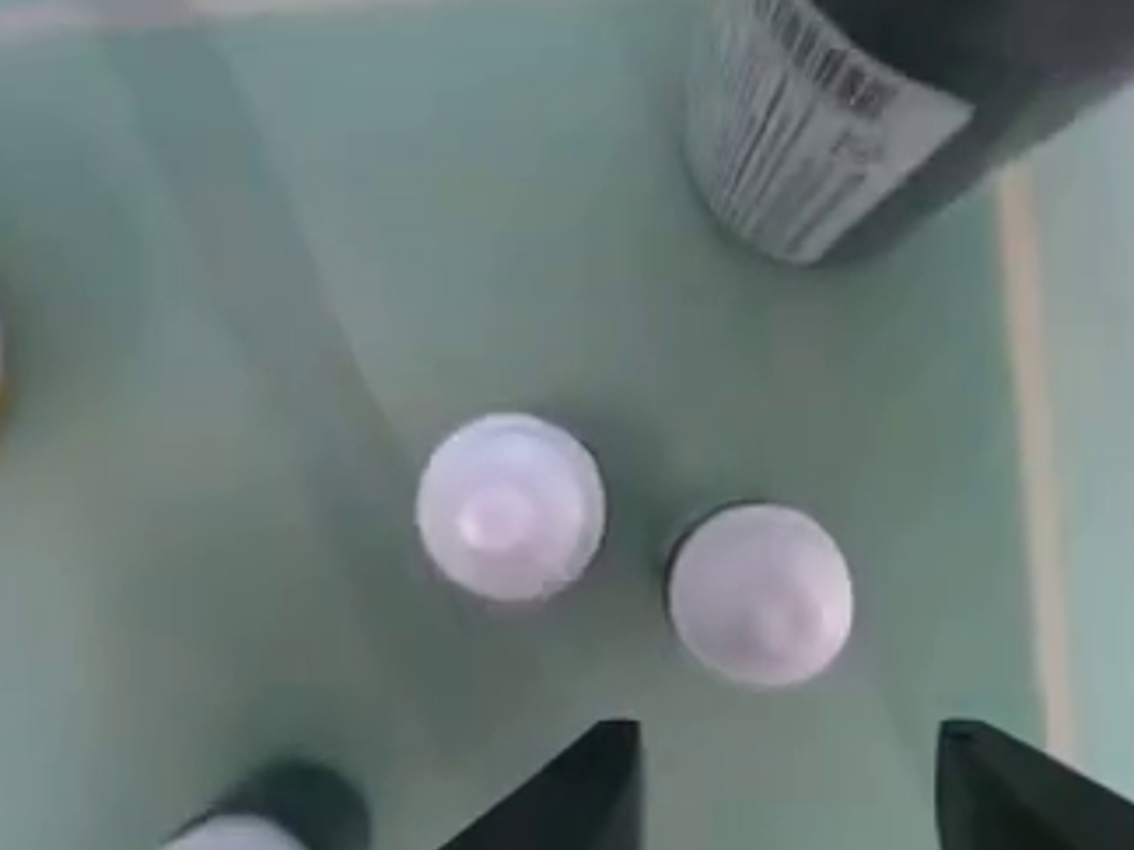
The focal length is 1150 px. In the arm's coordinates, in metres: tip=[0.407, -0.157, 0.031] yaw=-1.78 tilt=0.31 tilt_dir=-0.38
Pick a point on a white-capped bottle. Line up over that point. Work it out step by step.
White-capped bottle: at (757, 592)
Where the gripper would land: (774, 721)
Offset right in the image ≈ -0.006 m
Offset up in the image ≈ 0.018 m
Image right, in the arm's axes = (cos(yaw), sin(yaw)) = (cos(-1.78), sin(-1.78)) = (-0.208, -0.978)
Image up, in the arm's axes = (-sin(yaw), cos(yaw)) = (0.978, -0.208)
Move = offset right × image right + offset up × image up = -0.006 × (-0.208, -0.978) + 0.018 × (0.978, -0.208) = (0.019, 0.002) m
New position = tip + move = (0.407, -0.157) + (0.019, 0.002) = (0.426, -0.155) m
Length of the move = √(0.019² + 0.002²) = 0.019 m
Already lined up (within 0.02 m)? 0.019 < 0.02, so yes
